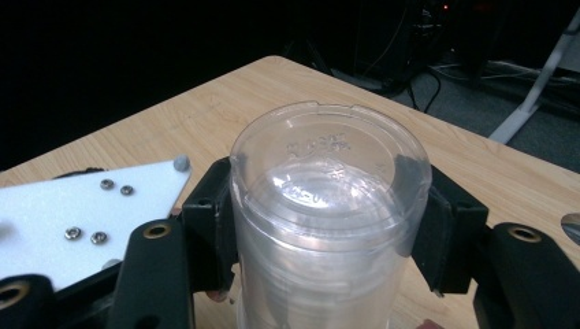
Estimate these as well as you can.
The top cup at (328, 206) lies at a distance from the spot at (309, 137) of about 0.024 m.
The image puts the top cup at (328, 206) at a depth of 0.072 m.
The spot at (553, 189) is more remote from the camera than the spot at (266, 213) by 0.253 m.
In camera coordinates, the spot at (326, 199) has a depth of 0.074 m.
